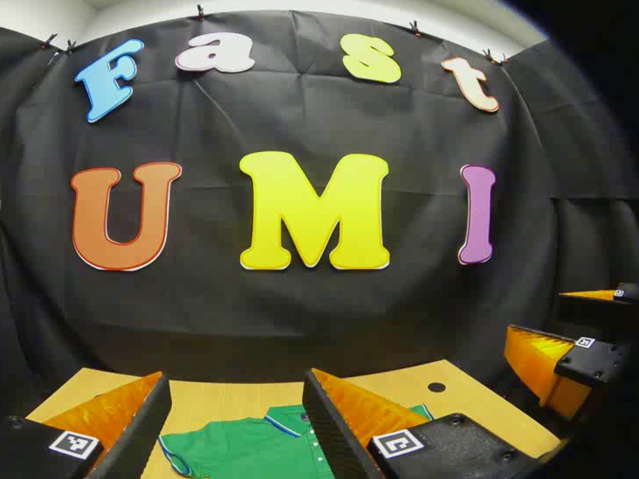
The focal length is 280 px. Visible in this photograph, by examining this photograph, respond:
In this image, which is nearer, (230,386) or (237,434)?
(237,434)

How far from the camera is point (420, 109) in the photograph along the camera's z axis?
702 mm

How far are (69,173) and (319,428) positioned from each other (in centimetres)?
81.1

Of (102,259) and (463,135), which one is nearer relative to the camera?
(102,259)

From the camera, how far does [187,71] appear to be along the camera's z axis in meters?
0.574

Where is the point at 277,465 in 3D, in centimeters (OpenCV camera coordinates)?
(-3.5, 42.6, 31.9)

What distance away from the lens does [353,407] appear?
0.342 feet

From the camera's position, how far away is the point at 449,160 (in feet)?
2.265

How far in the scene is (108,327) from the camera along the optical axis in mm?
499

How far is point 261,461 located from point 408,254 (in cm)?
59.5

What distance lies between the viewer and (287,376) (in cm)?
61.8

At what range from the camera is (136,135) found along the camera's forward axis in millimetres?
551

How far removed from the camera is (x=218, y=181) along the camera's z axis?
0.588 metres

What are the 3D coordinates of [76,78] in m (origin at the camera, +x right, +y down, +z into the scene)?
(-0.700, -0.636, 0.486)

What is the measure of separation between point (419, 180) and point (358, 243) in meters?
0.263

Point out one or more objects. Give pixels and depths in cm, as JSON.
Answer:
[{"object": "wooden table", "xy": [210, 394], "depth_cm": 51.7}]

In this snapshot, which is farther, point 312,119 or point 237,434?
point 312,119

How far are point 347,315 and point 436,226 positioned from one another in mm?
340
